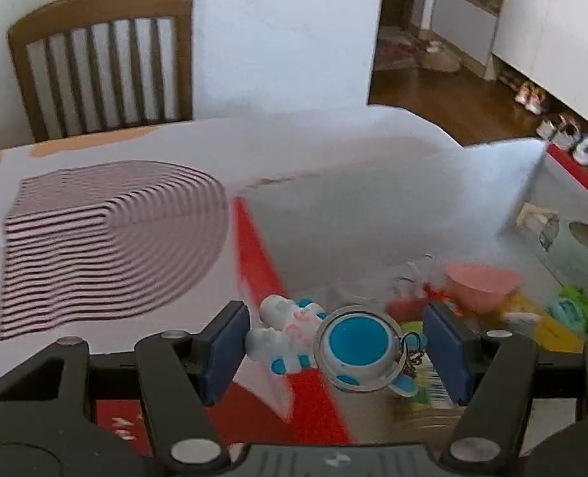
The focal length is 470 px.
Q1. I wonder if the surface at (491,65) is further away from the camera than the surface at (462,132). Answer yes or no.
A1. Yes

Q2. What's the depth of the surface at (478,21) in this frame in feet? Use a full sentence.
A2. The surface at (478,21) has a depth from the camera of 7.7 ft.

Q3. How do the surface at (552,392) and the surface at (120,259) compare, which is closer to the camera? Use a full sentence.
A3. Between the surface at (552,392) and the surface at (120,259), the lens is nearest to the surface at (552,392).

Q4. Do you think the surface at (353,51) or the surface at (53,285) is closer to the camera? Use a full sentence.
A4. Of the surface at (53,285) and the surface at (353,51), the one nearer the lens is the surface at (53,285).

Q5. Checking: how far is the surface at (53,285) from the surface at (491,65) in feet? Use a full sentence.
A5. The vector from the surface at (53,285) to the surface at (491,65) has a length of 8.5 ft.

